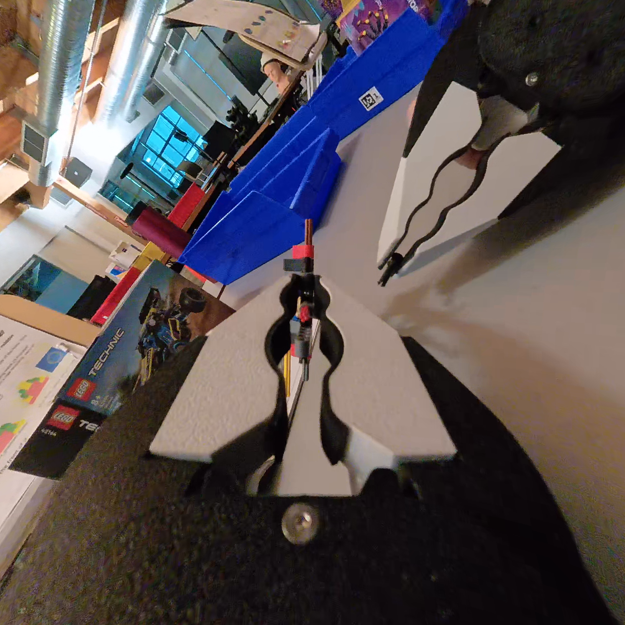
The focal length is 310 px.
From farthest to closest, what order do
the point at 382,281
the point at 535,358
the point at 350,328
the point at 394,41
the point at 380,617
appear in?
1. the point at 394,41
2. the point at 382,281
3. the point at 535,358
4. the point at 350,328
5. the point at 380,617

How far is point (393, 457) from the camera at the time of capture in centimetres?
6.4

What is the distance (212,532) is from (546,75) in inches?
8.49

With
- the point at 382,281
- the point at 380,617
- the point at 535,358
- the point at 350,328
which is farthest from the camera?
the point at 382,281

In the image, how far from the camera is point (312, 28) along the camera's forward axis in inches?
41.57

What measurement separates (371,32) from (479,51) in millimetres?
554

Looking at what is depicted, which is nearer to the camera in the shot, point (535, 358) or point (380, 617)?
point (380, 617)

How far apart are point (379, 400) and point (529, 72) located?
6.91 inches

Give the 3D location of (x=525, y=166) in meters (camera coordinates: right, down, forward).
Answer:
(0.109, -0.075, 0.161)

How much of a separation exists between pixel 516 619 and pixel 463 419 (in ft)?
0.117

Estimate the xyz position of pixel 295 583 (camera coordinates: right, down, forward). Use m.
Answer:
(-0.002, 0.038, 0.044)

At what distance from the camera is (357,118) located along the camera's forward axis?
25.43 inches

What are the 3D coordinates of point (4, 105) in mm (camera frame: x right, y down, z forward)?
(-4532, -3050, 4399)

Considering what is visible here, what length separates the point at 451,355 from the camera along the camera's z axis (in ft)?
0.607

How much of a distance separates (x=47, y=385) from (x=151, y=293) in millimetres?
189

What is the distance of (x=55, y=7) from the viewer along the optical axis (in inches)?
116.75

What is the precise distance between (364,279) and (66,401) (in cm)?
32.6

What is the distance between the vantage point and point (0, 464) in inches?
13.82

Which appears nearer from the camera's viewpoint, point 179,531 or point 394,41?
point 179,531

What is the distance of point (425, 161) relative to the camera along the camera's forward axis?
0.171 metres

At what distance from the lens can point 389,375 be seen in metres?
0.084

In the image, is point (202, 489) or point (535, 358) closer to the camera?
point (202, 489)

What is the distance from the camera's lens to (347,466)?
0.077m
